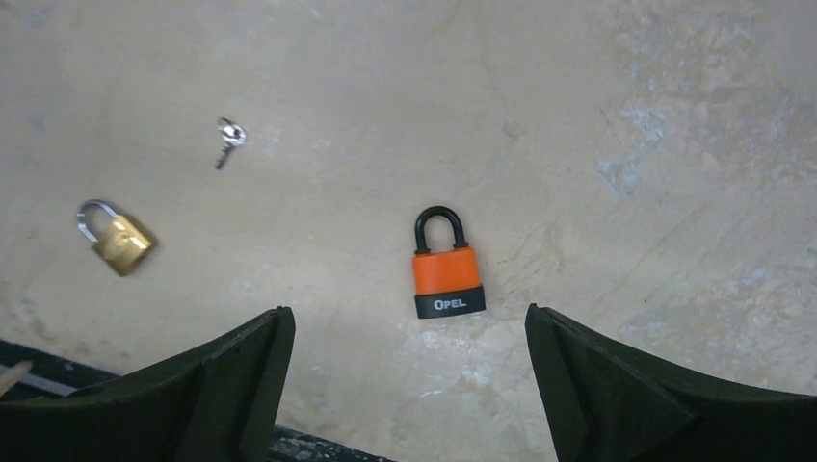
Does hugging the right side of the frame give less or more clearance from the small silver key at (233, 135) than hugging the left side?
More
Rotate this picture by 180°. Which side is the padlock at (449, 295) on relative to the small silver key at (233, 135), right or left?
Left
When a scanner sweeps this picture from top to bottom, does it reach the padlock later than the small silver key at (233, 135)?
Yes
